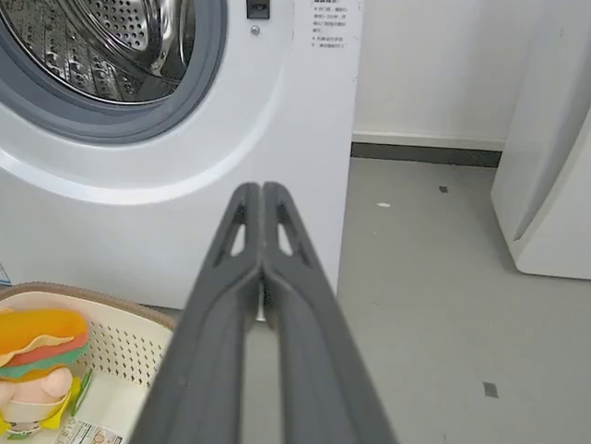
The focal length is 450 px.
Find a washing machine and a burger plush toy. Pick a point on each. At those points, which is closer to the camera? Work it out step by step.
Washing machine: pixel (59, 14), depth ~ 80.5 cm
Burger plush toy: pixel (18, 348), depth ~ 51.1 cm
Compare the depths: 51.1 < 80.5
Closer to the camera: burger plush toy
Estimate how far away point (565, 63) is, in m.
0.602
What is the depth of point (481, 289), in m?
0.736
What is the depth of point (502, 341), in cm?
65.7
